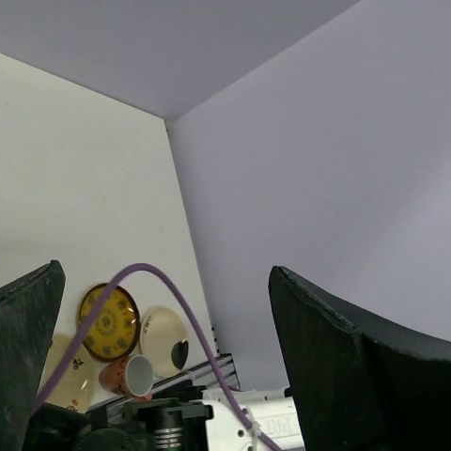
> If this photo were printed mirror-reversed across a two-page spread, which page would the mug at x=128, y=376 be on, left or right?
right
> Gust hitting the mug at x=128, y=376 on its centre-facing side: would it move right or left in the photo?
left
